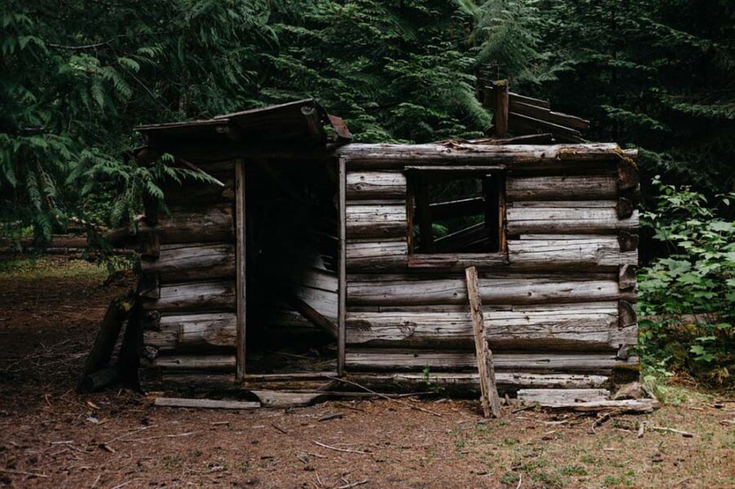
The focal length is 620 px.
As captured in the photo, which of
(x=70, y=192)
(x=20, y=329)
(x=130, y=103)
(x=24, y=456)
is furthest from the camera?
(x=20, y=329)

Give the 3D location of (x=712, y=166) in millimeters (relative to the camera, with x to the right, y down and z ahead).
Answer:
(7012, -1583, 12680)

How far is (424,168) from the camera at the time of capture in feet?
24.4

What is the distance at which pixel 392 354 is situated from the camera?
7.57m

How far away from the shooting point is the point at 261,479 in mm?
5125

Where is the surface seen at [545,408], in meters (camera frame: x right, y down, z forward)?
(2.03, 1.88, 7.13)

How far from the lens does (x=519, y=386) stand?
7.42m

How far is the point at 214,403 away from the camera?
23.7 ft

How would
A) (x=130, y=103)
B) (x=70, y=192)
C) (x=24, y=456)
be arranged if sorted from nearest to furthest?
(x=24, y=456) < (x=70, y=192) < (x=130, y=103)

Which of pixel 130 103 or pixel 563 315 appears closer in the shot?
pixel 563 315

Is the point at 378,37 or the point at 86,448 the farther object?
the point at 378,37

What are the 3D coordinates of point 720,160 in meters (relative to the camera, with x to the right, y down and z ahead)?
(7.23, -1.71, 12.77)

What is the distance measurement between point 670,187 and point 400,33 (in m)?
5.80

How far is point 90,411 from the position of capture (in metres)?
6.82

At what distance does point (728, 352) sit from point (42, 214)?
27.9 ft

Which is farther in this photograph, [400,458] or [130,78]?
[130,78]

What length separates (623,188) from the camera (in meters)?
7.41

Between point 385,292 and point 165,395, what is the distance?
2.88 metres

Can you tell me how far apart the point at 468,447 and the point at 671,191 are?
19.4 feet

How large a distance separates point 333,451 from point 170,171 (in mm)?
3387

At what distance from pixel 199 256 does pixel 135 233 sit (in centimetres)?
79

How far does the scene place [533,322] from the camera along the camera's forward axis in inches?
294

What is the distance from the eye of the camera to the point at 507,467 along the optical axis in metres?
5.34
